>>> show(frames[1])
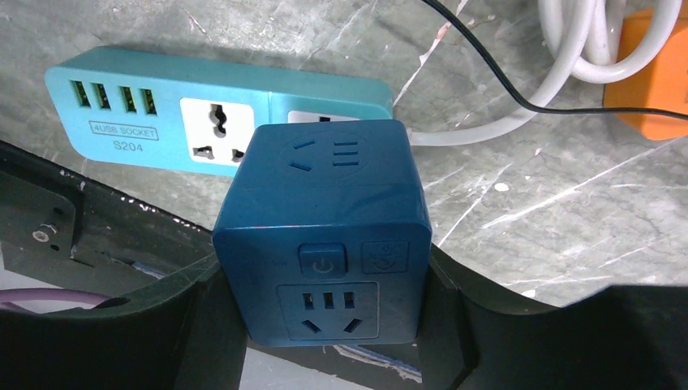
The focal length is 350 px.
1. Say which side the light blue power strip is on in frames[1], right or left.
Left.
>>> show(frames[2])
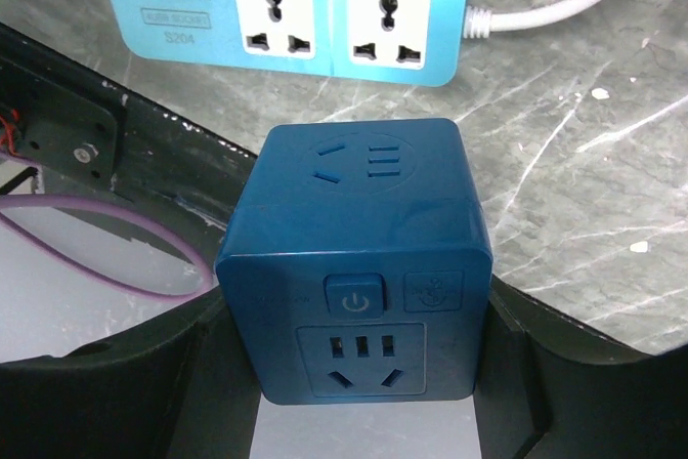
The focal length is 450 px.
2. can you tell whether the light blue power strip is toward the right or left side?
Left.
